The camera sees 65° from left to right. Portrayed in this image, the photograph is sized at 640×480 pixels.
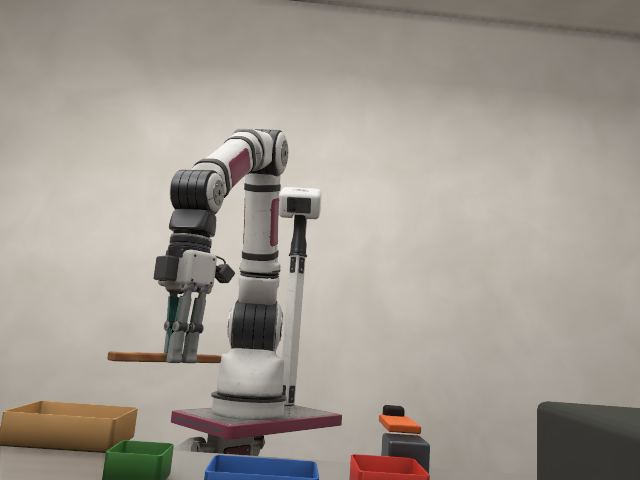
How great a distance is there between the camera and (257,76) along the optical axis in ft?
7.915

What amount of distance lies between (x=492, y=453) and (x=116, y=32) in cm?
257.1

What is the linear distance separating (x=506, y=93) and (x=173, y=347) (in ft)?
7.368

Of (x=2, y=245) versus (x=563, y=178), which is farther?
(x=563, y=178)

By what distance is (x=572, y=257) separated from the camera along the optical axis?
2.339 metres

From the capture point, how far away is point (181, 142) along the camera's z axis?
233.4 cm

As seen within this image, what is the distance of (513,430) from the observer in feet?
7.173

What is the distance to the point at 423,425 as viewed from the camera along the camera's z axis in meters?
2.169

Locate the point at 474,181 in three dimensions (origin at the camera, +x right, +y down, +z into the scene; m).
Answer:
(0.727, -0.275, 2.379)

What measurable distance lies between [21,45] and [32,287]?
1146 mm

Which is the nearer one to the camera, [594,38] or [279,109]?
[279,109]

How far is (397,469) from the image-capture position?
27.63 inches

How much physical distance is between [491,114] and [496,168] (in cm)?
27.2

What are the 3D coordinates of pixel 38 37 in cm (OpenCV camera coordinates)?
(-132.8, -95.6, 238.6)

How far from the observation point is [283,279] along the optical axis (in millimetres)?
2247

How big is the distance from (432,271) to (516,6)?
133.0 centimetres

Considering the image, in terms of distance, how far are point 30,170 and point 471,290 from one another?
2.057 m

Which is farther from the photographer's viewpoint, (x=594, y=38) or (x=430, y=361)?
(x=594, y=38)

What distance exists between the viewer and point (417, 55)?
247.9cm

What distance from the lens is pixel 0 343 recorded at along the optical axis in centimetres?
213.3

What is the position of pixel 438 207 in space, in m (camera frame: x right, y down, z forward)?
(0.550, -0.151, 2.347)
